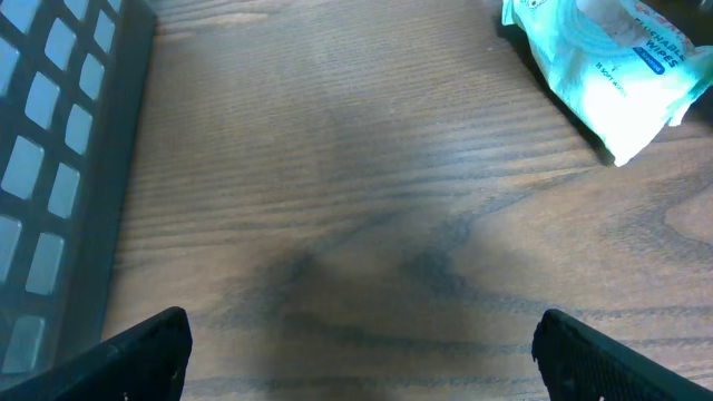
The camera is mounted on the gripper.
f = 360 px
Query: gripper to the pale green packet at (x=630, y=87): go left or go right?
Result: right
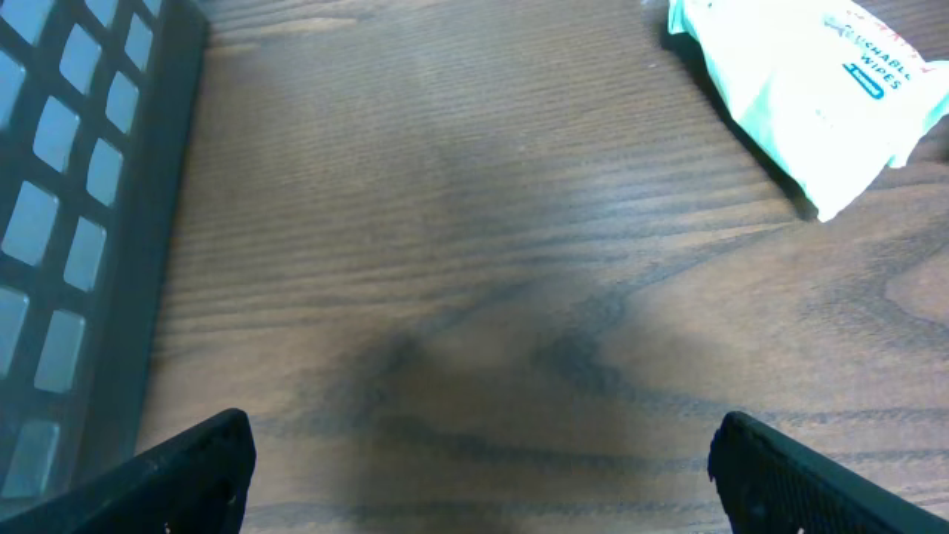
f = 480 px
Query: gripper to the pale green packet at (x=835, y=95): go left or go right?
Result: right
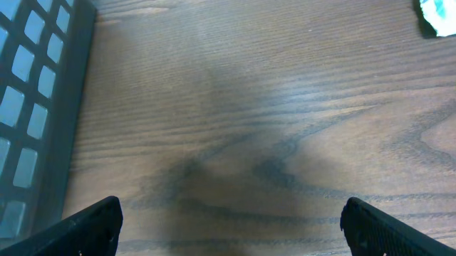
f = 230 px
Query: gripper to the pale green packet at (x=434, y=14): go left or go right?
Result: right
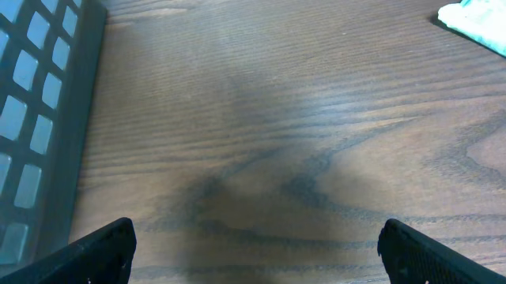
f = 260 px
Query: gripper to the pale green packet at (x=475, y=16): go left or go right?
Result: right
